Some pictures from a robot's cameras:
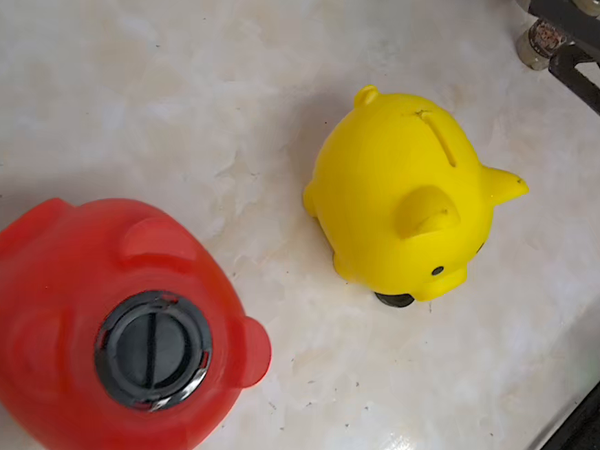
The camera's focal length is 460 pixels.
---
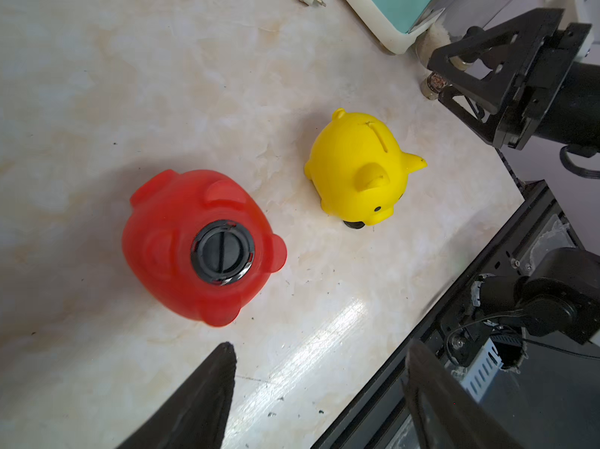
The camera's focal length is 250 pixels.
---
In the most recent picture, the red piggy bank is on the left.
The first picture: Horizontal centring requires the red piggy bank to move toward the right.
